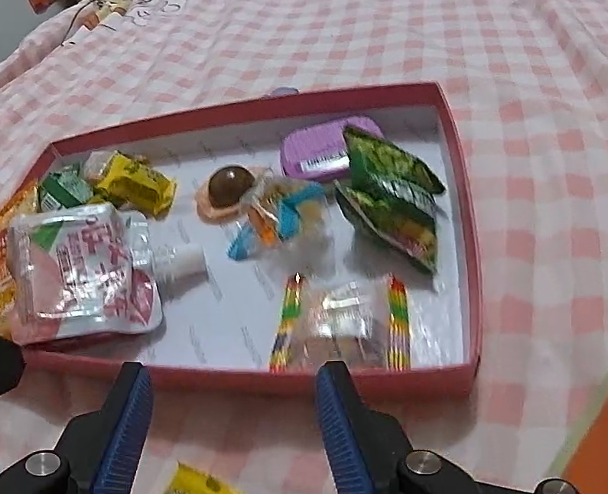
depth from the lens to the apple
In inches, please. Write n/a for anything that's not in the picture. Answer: n/a
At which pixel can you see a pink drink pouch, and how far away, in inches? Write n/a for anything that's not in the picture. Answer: [74, 275], 8.0 in
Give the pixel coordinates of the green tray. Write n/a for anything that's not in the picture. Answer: n/a
